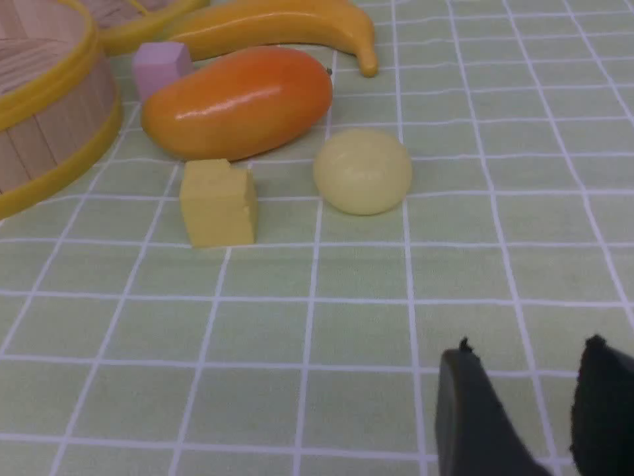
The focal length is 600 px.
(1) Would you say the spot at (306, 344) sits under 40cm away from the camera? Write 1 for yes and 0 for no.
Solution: 1
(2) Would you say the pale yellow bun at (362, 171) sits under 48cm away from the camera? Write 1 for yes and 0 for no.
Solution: 1
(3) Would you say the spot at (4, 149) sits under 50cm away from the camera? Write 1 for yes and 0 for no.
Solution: 1
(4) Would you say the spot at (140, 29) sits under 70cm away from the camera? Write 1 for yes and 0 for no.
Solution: 1
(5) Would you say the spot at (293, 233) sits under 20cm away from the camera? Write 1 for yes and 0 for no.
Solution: 0
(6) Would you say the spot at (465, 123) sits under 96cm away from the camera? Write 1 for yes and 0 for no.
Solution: 1
